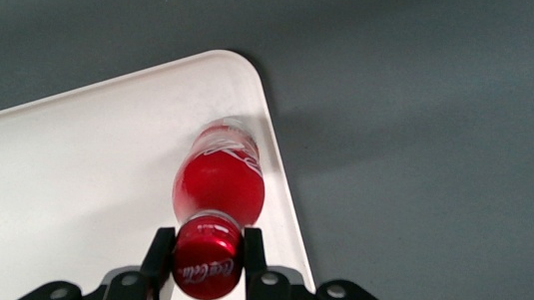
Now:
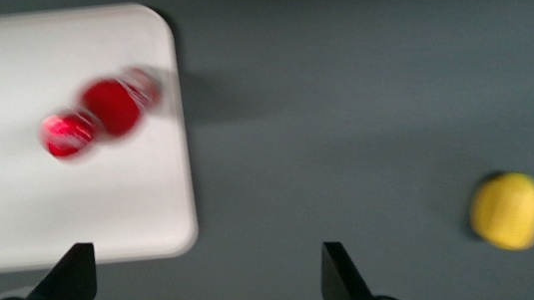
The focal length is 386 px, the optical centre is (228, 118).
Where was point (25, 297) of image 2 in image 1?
on the gripper
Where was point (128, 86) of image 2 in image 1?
[240, 155]
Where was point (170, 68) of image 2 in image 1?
[260, 114]
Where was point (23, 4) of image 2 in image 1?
[82, 71]
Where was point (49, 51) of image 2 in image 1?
[118, 119]
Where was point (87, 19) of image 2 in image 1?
[156, 75]
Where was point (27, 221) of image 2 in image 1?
out of view
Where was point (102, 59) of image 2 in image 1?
[179, 118]
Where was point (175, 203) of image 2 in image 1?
hidden
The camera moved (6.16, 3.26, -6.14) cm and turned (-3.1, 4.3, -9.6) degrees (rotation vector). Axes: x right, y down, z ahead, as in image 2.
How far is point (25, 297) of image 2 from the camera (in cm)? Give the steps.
Same point in image 1: it moves with the camera, so can't triangulate
Depth ≈ 10.5 cm
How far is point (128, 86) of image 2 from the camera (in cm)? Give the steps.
Same point in image 1: (240, 155)
Lens distortion: small
Corrected for the turn = (240, 155) rotated by (3.1, -4.3, 9.6) degrees = (207, 133)
Shift in x = 207 - 128 = 79 px
Pixels from centre = 207 - 228 = -21 px
Depth = (focal length · move right - pixels from centre · move ahead) / shift = (386 · 6.16 - (-21) · (-6.14)) / 79 = (2377.76 - 128.94) / 79 = 2248.82 / 79 = 28.5 cm
